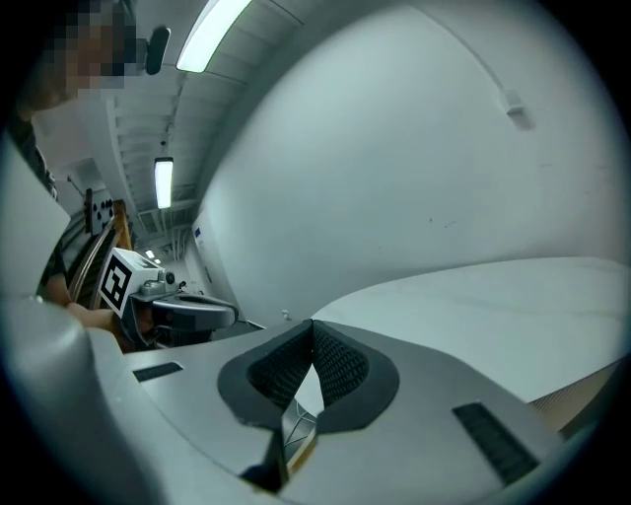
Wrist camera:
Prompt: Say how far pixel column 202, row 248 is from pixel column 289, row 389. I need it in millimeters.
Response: about 3188 mm

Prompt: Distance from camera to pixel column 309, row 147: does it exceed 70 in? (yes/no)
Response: no

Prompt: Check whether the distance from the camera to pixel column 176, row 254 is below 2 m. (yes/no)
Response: no

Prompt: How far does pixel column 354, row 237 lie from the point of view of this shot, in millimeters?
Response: about 747 mm

